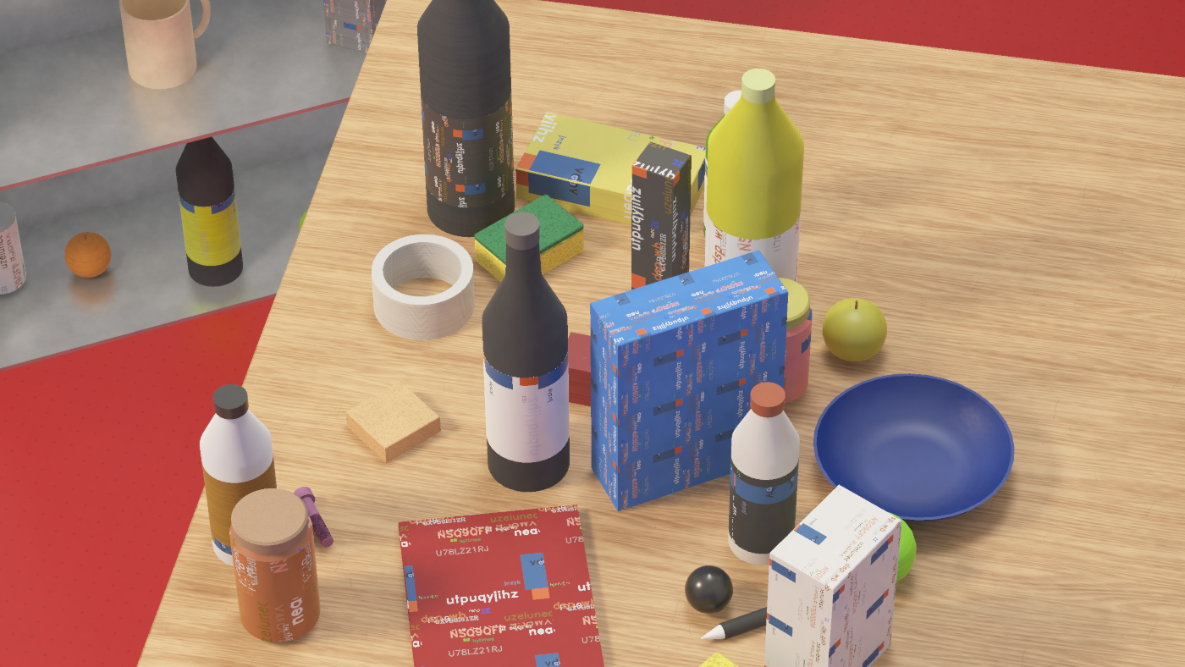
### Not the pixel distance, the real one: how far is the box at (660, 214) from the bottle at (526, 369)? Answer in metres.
0.25

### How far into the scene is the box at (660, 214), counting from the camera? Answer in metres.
3.07

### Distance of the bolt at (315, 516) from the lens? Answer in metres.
2.98

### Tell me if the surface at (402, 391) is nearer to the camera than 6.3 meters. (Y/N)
Y

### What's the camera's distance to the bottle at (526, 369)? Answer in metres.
2.91

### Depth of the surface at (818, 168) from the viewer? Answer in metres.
3.34

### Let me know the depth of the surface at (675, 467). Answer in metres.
3.00

